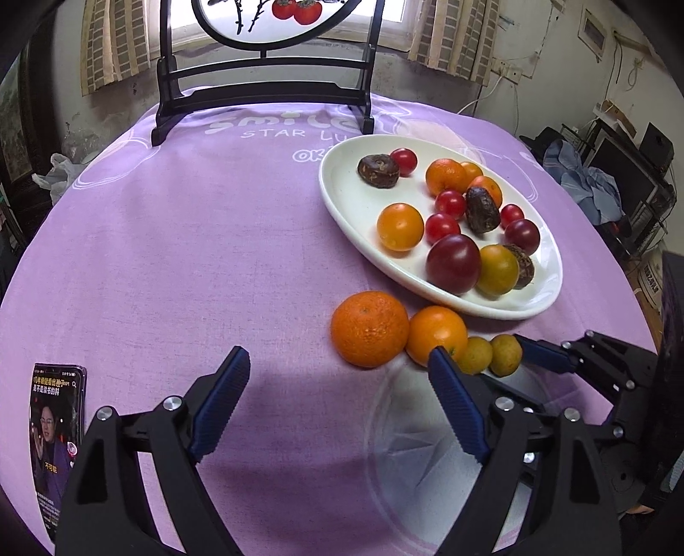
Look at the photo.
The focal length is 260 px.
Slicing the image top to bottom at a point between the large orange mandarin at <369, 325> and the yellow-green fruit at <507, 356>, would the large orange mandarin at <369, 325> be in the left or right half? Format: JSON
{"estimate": "left"}
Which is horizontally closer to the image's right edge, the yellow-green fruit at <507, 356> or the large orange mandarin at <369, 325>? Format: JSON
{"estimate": "the yellow-green fruit"}
